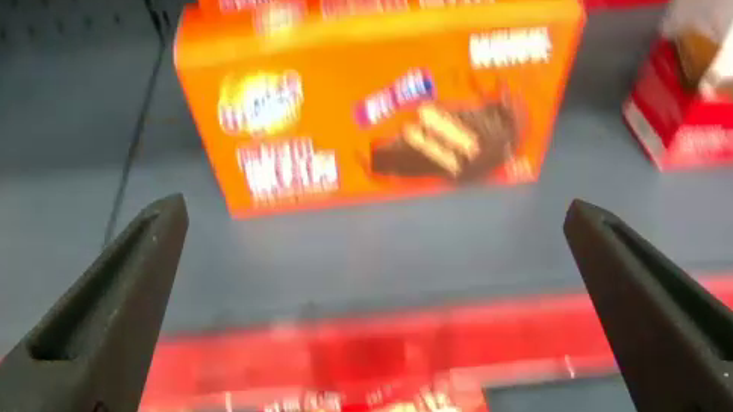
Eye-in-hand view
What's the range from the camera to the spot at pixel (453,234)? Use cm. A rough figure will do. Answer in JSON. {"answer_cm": 28}
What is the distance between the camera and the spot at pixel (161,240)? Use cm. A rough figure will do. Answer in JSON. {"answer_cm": 11}
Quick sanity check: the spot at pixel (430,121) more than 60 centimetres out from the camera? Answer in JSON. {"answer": false}
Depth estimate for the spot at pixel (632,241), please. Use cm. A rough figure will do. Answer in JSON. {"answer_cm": 11}
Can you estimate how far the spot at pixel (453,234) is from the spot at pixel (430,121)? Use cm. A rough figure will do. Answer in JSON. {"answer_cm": 6}
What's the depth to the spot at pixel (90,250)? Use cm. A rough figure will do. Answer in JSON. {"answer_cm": 28}
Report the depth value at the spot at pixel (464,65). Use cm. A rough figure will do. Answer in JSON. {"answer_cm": 25}
